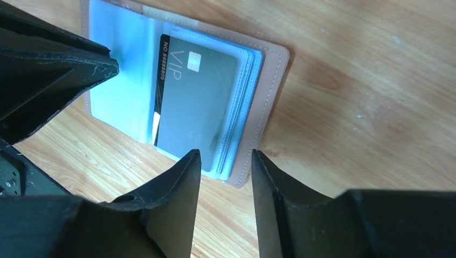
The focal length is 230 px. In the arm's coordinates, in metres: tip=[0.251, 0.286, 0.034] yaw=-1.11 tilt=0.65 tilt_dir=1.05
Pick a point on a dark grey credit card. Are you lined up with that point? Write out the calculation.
Dark grey credit card: at (197, 69)
Going straight down, the gripper lands at: (223, 148)
Offset right in the picture ≈ -0.015 m
Offset up in the picture ≈ 0.053 m
Picture right, in the arm's axes = (cos(yaw), sin(yaw)) = (cos(-1.11), sin(-1.11)) = (0.445, -0.896)
Picture up, in the arm's axes = (-sin(yaw), cos(yaw)) = (0.896, 0.445)
Move = offset right × picture right + offset up × picture up = -0.015 × (0.445, -0.896) + 0.053 × (0.896, 0.445) = (0.041, 0.037) m
Target = tip + move = (0.251, 0.286) + (0.041, 0.037) = (0.292, 0.323) m
Length of the move = √(0.041² + 0.037²) = 0.055 m
Lined up (within 0.02 m)? 0.055 ≥ 0.02, so no
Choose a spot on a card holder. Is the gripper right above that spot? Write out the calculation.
Card holder: at (262, 56)
Going straight down, the gripper lands at: (223, 148)
Offset right in the picture ≈ 0.024 m
Offset up in the picture ≈ 0.060 m
Picture right, in the arm's axes = (cos(yaw), sin(yaw)) = (cos(-1.11), sin(-1.11)) = (0.445, -0.896)
Picture up, in the arm's axes = (-sin(yaw), cos(yaw)) = (0.896, 0.445)
Move = offset right × picture right + offset up × picture up = 0.024 × (0.445, -0.896) + 0.060 × (0.896, 0.445) = (0.064, 0.005) m
Target = tip + move = (0.251, 0.286) + (0.064, 0.005) = (0.315, 0.291) m
Length of the move = √(0.064² + 0.005²) = 0.064 m
Lined up (within 0.02 m)? 0.064 ≥ 0.02, so no
